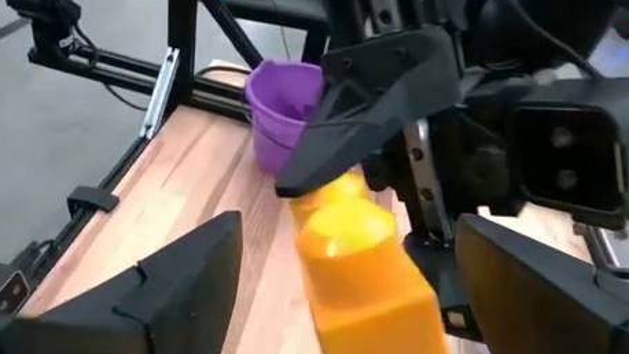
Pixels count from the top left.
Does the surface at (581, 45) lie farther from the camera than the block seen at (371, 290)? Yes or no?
yes
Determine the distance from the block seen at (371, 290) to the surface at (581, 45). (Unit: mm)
185 millimetres
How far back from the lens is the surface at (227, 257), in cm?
9.2 centimetres
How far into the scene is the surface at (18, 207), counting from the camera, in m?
1.559 metres
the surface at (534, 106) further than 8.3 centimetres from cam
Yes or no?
yes
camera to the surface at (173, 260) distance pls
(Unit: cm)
7.9 centimetres
